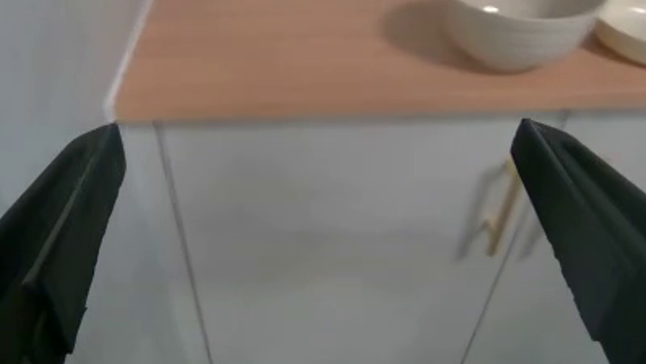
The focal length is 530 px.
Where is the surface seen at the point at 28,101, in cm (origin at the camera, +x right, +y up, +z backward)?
(-18.2, 5.0, -31.2)

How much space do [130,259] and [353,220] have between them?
0.791ft

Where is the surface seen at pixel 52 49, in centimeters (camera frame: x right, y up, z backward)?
(-18.4, 9.0, -34.3)

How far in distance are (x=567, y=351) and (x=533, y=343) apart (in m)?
0.082

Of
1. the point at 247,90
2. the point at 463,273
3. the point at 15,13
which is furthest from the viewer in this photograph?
the point at 463,273

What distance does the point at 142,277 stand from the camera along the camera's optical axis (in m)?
0.538

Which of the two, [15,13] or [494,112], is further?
[494,112]

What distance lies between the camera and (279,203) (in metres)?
0.561

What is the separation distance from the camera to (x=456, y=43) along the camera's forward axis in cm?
50.6

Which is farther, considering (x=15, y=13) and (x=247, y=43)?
(x=247, y=43)

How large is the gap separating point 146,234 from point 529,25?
41.6 centimetres

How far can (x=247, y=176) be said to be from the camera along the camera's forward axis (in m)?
0.524

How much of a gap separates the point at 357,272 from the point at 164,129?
1.058 feet

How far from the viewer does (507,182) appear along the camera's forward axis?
57.6cm

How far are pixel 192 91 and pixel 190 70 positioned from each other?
34 mm

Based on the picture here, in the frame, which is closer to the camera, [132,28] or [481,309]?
[132,28]

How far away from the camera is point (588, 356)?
0.931 metres

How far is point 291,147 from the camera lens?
504 mm

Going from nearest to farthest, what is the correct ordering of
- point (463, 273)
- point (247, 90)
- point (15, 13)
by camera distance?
point (15, 13), point (247, 90), point (463, 273)

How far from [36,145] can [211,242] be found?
0.292 m

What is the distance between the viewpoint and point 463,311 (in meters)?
0.780

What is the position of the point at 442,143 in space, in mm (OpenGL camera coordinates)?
(115, 38, -526)

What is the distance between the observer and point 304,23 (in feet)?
1.828
